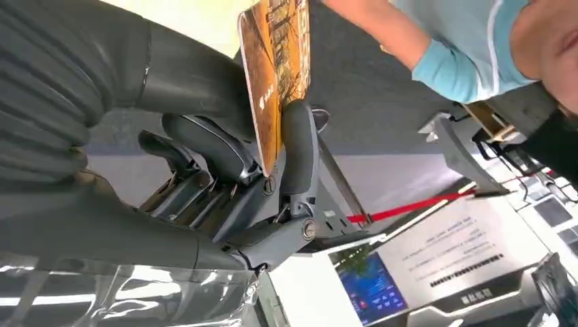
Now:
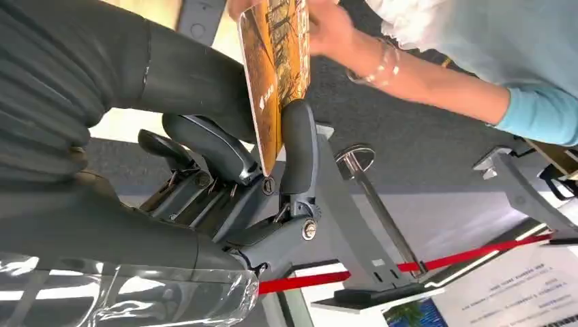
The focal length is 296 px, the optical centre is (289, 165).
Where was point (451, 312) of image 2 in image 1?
[393, 263]
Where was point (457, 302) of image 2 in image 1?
[398, 253]
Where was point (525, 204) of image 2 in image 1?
[458, 163]
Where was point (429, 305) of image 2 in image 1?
[375, 258]
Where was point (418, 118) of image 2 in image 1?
[370, 81]
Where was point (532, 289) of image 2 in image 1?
[459, 238]
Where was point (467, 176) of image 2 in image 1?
[412, 139]
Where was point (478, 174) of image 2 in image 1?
[422, 137]
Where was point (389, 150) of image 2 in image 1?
[343, 113]
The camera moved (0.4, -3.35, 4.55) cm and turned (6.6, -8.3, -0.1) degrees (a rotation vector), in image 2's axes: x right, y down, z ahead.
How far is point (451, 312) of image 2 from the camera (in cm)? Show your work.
In image 1: (393, 263)
Lens distortion: small
Corrected for the turn = (393, 263) rotated by (-6.6, 8.3, 0.1) degrees = (451, 311)
Disparity in y = 311 - 312 = -1 px, too small to triangulate
Depth by eye: about 609.9 cm
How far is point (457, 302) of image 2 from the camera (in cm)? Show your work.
In image 1: (398, 253)
Lens distortion: small
Corrected for the turn = (398, 253) rotated by (-6.6, 8.3, 0.1) degrees = (456, 300)
Disparity in y = 300 - 302 = -2 px, too small to triangulate
Depth by eye: about 604.8 cm
